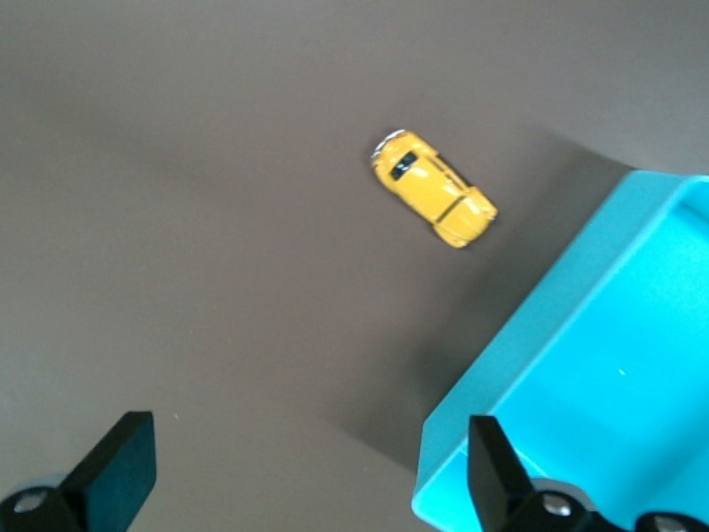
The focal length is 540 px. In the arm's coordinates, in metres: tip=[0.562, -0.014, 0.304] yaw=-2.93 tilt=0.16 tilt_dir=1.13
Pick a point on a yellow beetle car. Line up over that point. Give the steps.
Yellow beetle car: pixel (411, 169)
Spot straight below the gripper: (370, 216)
Error right in the image ≈ 0.034 m
Error up in the image ≈ 0.044 m
Image right, in the arm's axes = (cos(yaw), sin(yaw)) = (cos(-2.93), sin(-2.93)) = (-0.978, -0.210)
Image up, in the arm's axes = (-sin(yaw), cos(yaw)) = (0.210, -0.978)
Move = error right × image right + error up × image up = 0.034 × (-0.978, -0.210) + 0.044 × (0.210, -0.978) = (-0.024, -0.050) m
Target = tip + move = (0.562, -0.014) + (-0.024, -0.050) = (0.538, -0.064) m
Length of the move = √((-0.024)² + (-0.050)²) = 0.055 m
Lined up before moving (within 0.02 m)? 0.055 ≥ 0.02, so no
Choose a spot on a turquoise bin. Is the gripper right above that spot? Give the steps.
Turquoise bin: pixel (635, 379)
Spot straight below the gripper: (370, 216)
Error right in the image ≈ 0.235 m
Error up in the image ≈ -0.146 m
Image right, in the arm's axes = (cos(yaw), sin(yaw)) = (cos(-2.93), sin(-2.93)) = (-0.978, -0.210)
Image up, in the arm's axes = (-sin(yaw), cos(yaw)) = (0.210, -0.978)
Move = error right × image right + error up × image up = 0.235 × (-0.978, -0.210) + (-0.146) × (0.210, -0.978) = (-0.260, 0.093) m
Target = tip + move = (0.562, -0.014) + (-0.260, 0.093) = (0.302, 0.079) m
Length of the move = √((-0.260)² + 0.093²) = 0.276 m
Lined up (within 0.02 m)? 0.276 ≥ 0.02, so no
